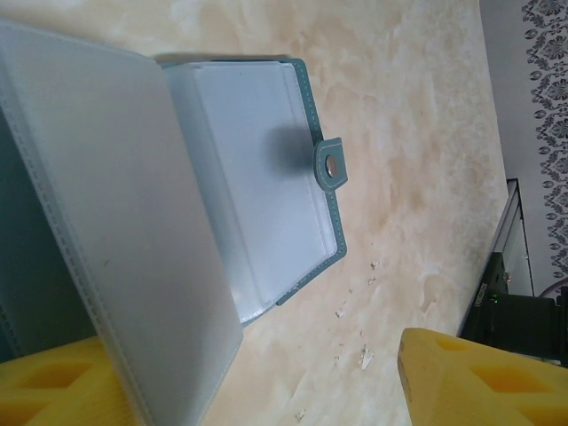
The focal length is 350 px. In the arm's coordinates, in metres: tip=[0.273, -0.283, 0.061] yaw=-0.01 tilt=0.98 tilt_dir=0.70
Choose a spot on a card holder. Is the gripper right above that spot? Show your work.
Card holder: at (266, 178)
Where the gripper would land: (229, 331)
Error right in the image ≈ 0.029 m
Error up in the image ≈ 0.055 m
Image right, in the arm's axes = (cos(yaw), sin(yaw)) = (cos(-0.01), sin(-0.01)) = (1.000, -0.010)
Image up, in the arm's axes = (-sin(yaw), cos(yaw)) = (0.010, 1.000)
Move = error right × image right + error up × image up = 0.029 × (1.000, -0.010) + 0.055 × (0.010, 1.000) = (0.030, 0.055) m
New position = tip + move = (0.273, -0.283) + (0.030, 0.055) = (0.303, -0.228) m
Distance to move = √(0.030² + 0.055²) = 0.063 m
Lined up (within 0.02 m)? 0.063 ≥ 0.02, so no
